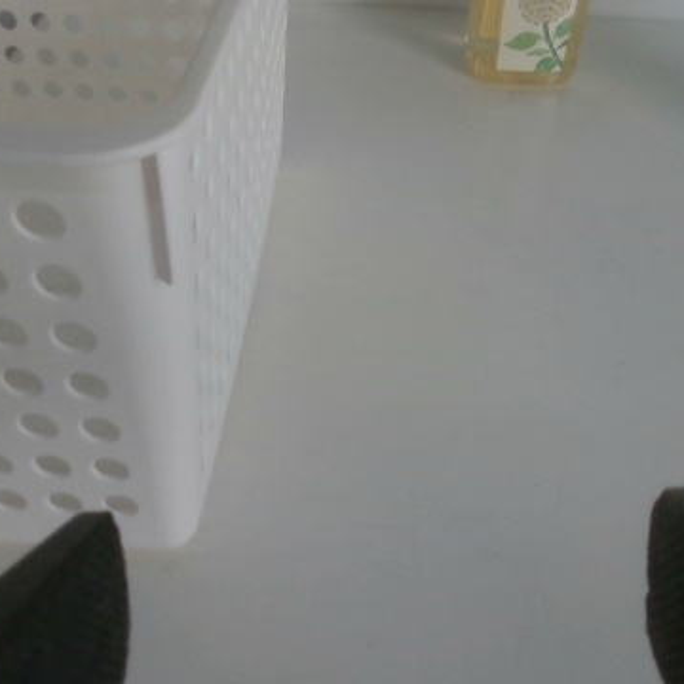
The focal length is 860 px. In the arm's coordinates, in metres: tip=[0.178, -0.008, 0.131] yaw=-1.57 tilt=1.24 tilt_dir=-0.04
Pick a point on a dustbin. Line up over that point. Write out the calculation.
Dustbin: pixel (8, 285)
Spot straight below the gripper: below the picture
Error right in the picture ≈ -0.078 m
Error up in the picture ≈ 0.078 m
Picture right, in the arm's axes = (cos(yaw), sin(yaw)) = (cos(-1.57), sin(-1.57)) = (0.001, -1.000)
Picture up, in the arm's axes = (-sin(yaw), cos(yaw)) = (1.000, 0.001)
Move = error right × picture right + error up × picture up = -0.078 × (0.001, -1.000) + 0.078 × (1.000, 0.001) = (0.078, 0.078) m
Goal = tip + move = (0.178, -0.008) + (0.078, 0.078) = (0.256, 0.070) m
Distance to move = √(0.078² + 0.078²) = 0.110 m
Lined up before the move (within 0.02 m)? 0.110 ≥ 0.02, so no
